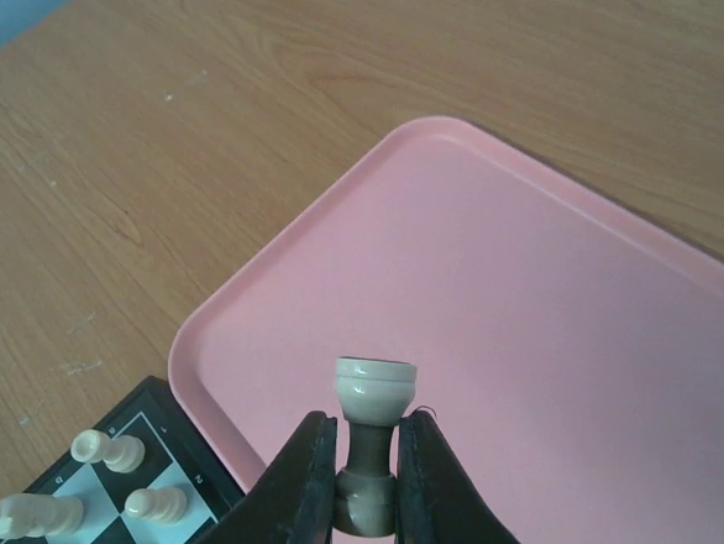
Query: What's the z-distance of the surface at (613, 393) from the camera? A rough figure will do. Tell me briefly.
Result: In camera coordinates, the surface at (613, 393) has a depth of 0.21 meters.
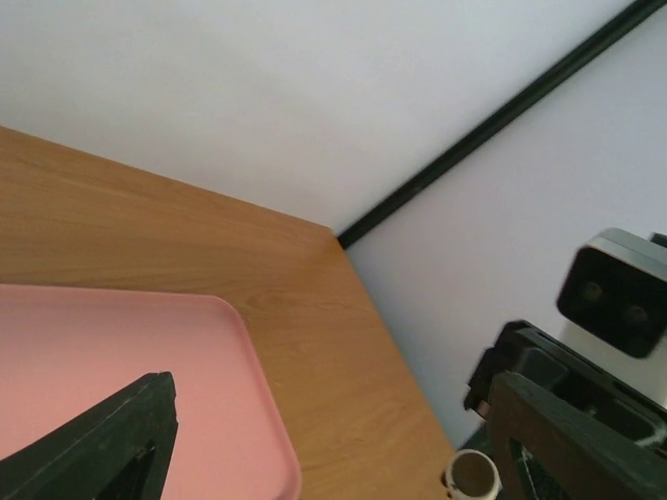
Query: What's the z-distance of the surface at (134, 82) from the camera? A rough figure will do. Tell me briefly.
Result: In camera coordinates, the surface at (134, 82) has a depth of 0.41 meters.
